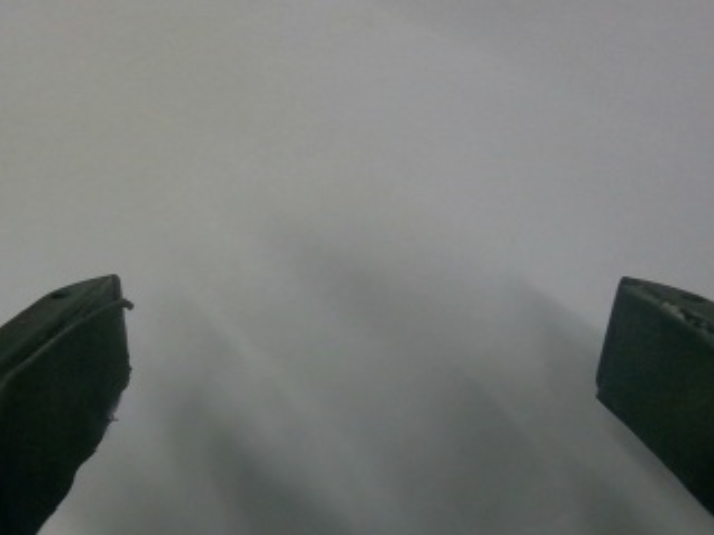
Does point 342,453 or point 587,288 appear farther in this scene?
point 587,288

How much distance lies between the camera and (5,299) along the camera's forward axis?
0.131 m

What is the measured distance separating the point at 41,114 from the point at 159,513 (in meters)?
0.155

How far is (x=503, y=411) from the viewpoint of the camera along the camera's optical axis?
0.118 metres

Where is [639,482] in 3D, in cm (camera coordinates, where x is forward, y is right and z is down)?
(11.0, 6.0, 4.6)

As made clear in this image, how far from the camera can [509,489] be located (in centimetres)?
10.8

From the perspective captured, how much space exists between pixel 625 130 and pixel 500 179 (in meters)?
0.050

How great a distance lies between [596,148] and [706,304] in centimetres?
10.1

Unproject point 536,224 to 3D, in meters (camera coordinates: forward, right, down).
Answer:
(0.149, 0.053, -0.013)

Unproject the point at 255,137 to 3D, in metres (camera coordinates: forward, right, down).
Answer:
(0.168, -0.036, -0.046)

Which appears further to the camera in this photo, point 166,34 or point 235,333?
point 166,34

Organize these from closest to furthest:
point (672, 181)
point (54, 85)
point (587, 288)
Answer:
point (587, 288) < point (672, 181) < point (54, 85)

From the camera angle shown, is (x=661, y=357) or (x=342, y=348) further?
(x=342, y=348)

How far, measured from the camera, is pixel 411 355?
0.125 meters

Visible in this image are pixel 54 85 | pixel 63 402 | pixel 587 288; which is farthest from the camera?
pixel 54 85

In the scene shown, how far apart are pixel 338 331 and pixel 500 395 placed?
43 mm

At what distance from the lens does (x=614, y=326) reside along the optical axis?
8.8 centimetres

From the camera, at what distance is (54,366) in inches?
2.48

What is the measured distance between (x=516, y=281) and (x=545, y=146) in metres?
0.056

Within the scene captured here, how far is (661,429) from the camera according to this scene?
0.080 m

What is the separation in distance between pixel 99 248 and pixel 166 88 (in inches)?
3.03

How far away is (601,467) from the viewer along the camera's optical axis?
112 mm

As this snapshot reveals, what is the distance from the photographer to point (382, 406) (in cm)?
11.7
